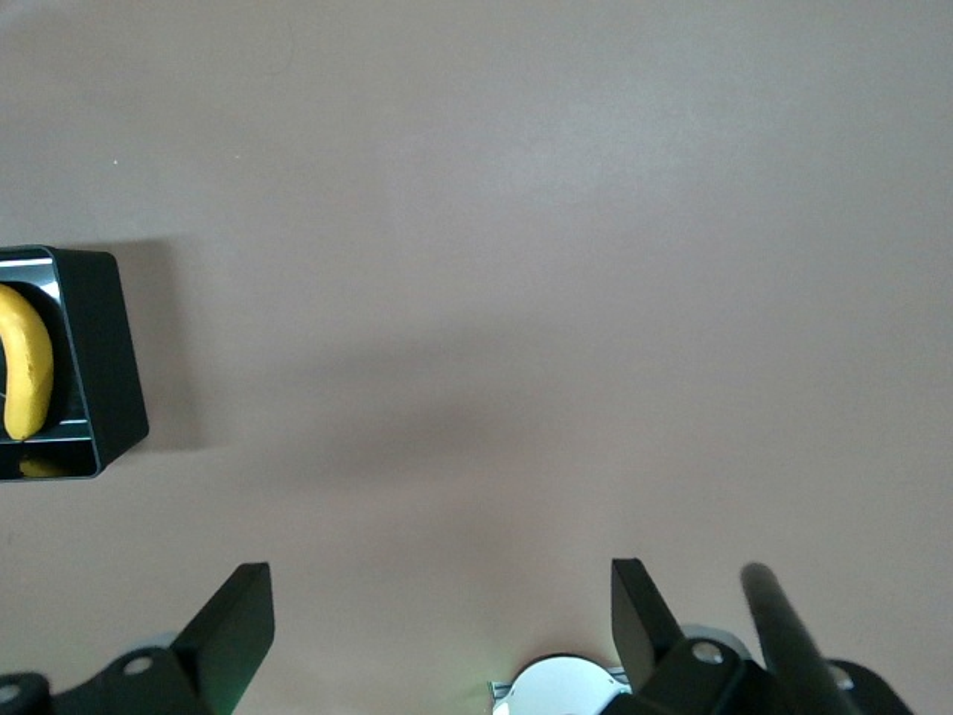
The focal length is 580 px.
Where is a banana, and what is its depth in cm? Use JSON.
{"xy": [27, 349], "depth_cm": 62.9}
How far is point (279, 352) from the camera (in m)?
0.666
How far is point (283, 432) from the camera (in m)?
0.688
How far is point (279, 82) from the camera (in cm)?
60.1
